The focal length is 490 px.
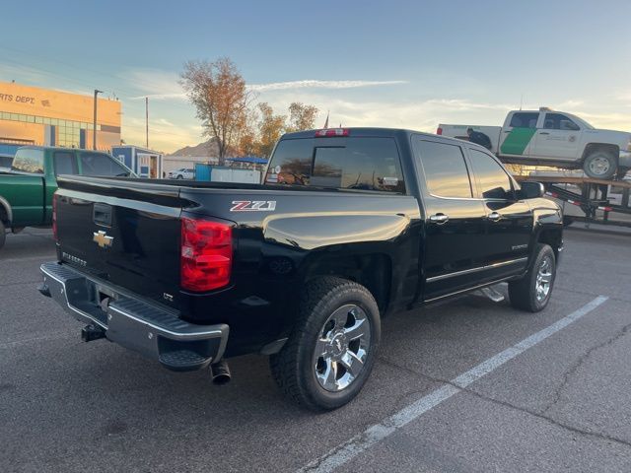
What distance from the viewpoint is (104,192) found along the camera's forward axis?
309cm

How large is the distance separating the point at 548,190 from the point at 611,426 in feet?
42.6

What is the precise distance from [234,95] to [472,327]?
36.0 m

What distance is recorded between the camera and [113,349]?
13.3 ft

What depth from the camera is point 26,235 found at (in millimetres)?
9805

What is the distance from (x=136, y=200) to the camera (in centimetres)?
280

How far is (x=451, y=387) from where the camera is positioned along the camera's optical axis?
3.64 meters

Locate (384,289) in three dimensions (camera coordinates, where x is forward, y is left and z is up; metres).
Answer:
(3.63, -0.51, -0.39)

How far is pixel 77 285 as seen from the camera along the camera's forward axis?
325 cm

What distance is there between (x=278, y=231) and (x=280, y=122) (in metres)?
44.4

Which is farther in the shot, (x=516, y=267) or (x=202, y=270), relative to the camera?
(x=516, y=267)

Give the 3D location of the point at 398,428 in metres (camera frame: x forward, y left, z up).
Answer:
(3.02, -0.52, -1.19)

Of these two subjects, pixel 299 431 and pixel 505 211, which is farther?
pixel 505 211

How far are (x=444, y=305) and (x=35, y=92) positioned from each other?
208 feet

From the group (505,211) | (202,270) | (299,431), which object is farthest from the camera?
(505,211)

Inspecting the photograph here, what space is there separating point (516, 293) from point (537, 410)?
2602mm

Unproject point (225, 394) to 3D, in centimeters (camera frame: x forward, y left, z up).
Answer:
(337, 63, -110)

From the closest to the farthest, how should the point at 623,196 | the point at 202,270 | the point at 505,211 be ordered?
1. the point at 202,270
2. the point at 505,211
3. the point at 623,196

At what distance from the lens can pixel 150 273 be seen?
2.75 meters

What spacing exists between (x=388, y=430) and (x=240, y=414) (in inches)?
37.2

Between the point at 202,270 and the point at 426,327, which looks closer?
the point at 202,270

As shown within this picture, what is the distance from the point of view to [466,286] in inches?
178

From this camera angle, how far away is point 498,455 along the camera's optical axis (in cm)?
277
